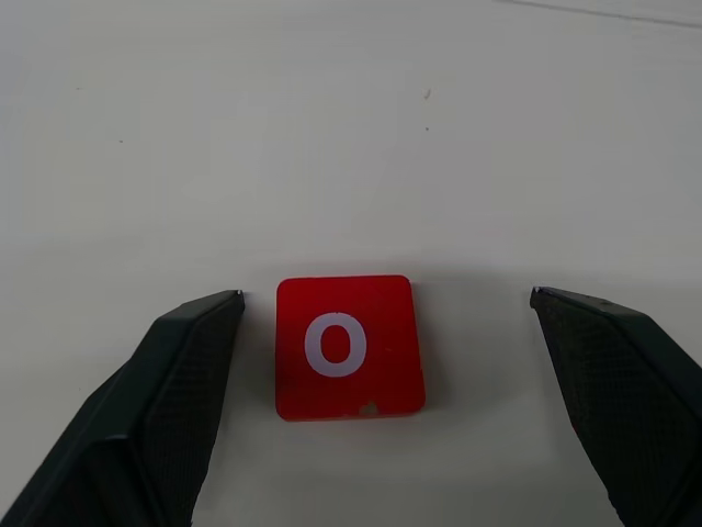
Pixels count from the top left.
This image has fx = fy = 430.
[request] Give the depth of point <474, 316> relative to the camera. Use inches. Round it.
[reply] about 4 in
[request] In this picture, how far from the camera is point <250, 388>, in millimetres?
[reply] about 101 mm
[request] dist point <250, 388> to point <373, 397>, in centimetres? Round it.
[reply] about 3 cm
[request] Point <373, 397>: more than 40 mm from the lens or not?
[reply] yes
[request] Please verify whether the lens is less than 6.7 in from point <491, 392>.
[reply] yes
